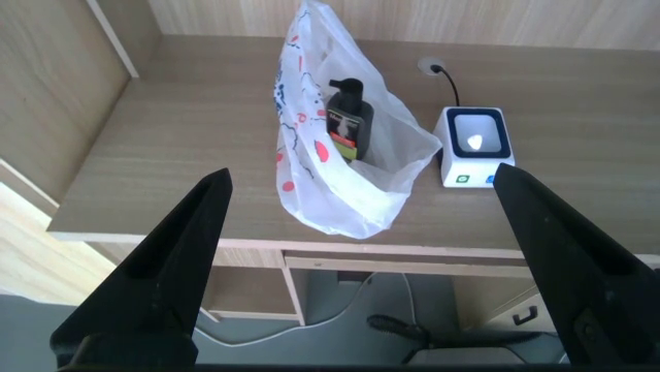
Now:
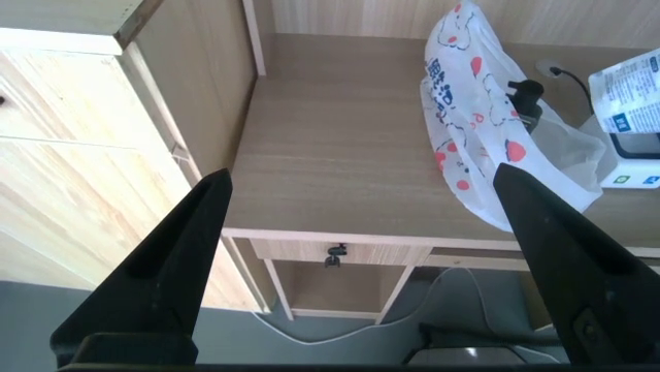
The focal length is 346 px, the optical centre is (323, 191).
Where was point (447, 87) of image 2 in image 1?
[281, 86]
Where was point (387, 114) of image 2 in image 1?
[250, 115]
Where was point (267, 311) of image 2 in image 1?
hidden
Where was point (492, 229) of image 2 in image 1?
[322, 231]
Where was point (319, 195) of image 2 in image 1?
[156, 197]
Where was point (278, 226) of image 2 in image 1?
[106, 229]
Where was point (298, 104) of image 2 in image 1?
[163, 106]
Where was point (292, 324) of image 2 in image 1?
[216, 326]
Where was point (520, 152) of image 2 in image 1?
[325, 152]
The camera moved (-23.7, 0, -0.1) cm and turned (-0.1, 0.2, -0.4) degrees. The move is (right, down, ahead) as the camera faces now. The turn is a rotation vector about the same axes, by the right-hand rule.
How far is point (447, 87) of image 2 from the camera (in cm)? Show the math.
In image 1: (281, 86)
Lens distortion: small
Without the rotation = (281, 86) rotated by (0.1, -0.2, 0.4) degrees = (280, 85)
Shift in x = 280 - 447 = -167 px
Pixels from centre = 280 - 323 = -43 px
Depth = (focal length * move right - pixels from centre * move ahead) / shift = (346 * (-23.7) - (-43) * (-0.1)) / (-167) = (-8200.2 - 4.3) / (-167) = -8204.5 / (-167) = 49.1 cm
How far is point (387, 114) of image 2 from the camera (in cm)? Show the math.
In image 1: (250, 115)
Lens distortion: small
Without the rotation = (250, 115) rotated by (0.1, -0.2, 0.4) degrees = (249, 114)
Shift in x = 249 - 387 = -138 px
Pixels from centre = 249 - 323 = -74 px
Depth = (focal length * move right - pixels from centre * move ahead) / shift = (346 * (-23.7) - (-74) * (-0.1)) / (-138) = (-8200.2 - 7.4) / (-138) = -8207.6 / (-138) = 59.5 cm
